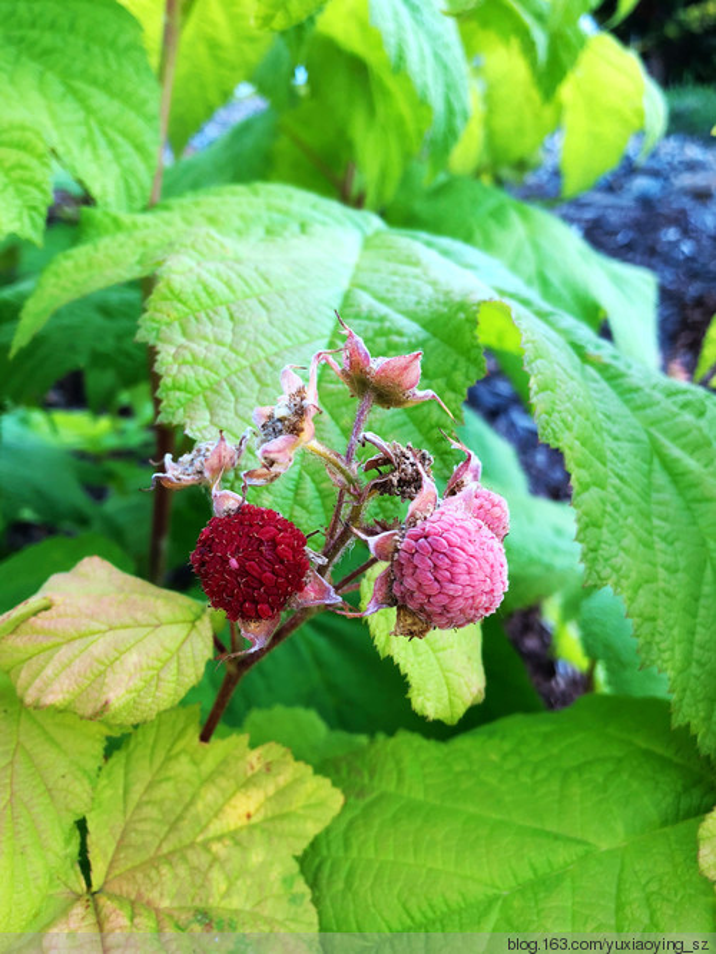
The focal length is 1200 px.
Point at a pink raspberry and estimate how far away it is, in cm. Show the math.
Position in the image: (443, 555)
Edges: (410, 638), (479, 460)
Span in the image = √((479 - 410)² + (638 - 460)²) = 191 px
Actual span ≈ 2.5 cm
Distance = focal length × actual span / span in the image = 1200 × 2.5 / 191 = 15.7 cm
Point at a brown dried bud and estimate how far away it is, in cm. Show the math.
Position in the image: (378, 374)
Edges: (318, 351), (451, 414)
Span in the image = √((451 - 318)² + (414 - 351)²) = 147 px
Actual span ≈ 2.0 cm
Distance = focal length × actual span / span in the image = 1200 × 2.0 / 147 = 16.3 cm
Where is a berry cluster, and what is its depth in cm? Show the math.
Position in the image: (411, 550)
Edges: (153, 482), (503, 536)
Span in the image = √((503 - 153)² + (536 - 482)²) = 354 px
Actual span ≈ 4.8 cm
Distance = focal length × actual span / span in the image = 1200 × 4.8 / 354 = 16.3 cm
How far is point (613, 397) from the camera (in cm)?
22.3
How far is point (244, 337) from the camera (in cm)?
20.2
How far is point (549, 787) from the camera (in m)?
0.217
